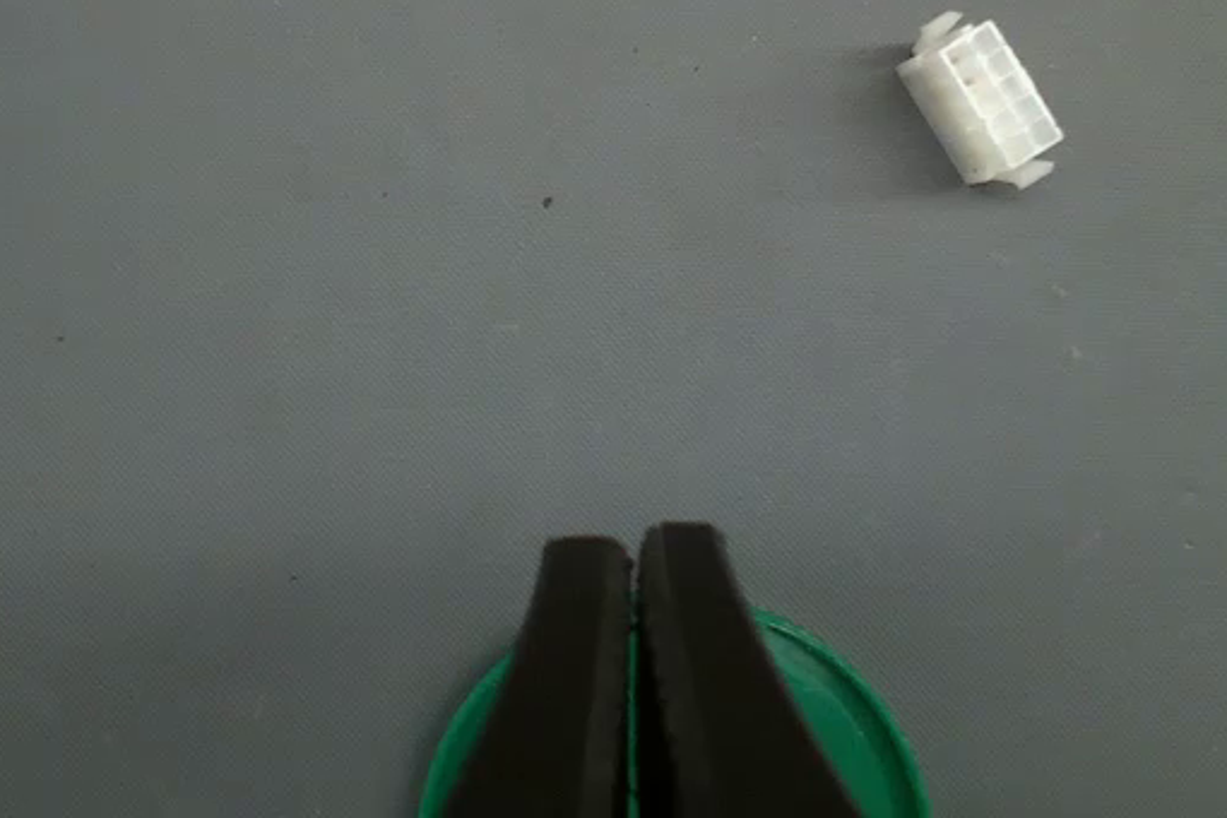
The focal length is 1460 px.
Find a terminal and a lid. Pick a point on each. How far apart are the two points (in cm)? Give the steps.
Terminal: pixel (982, 107), depth ≈ 23.7 cm
Lid: pixel (852, 747), depth ≈ 25.4 cm
Gap across the image ≈ 11.0 cm
Depth gap = 25.4 − 23.7 = 1.7 cm
Total distance = √(gap across the image² + depth gap²) = √(11.0² + 1.7²) = 11.1 cm
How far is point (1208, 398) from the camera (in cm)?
25.6
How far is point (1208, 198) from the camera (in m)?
0.256
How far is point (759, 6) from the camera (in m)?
0.257
